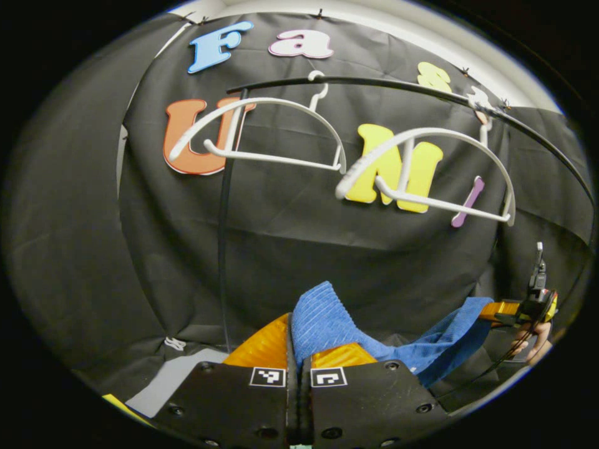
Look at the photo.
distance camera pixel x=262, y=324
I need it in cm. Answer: 83.1
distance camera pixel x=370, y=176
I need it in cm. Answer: 58.3
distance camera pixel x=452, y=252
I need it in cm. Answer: 69.9
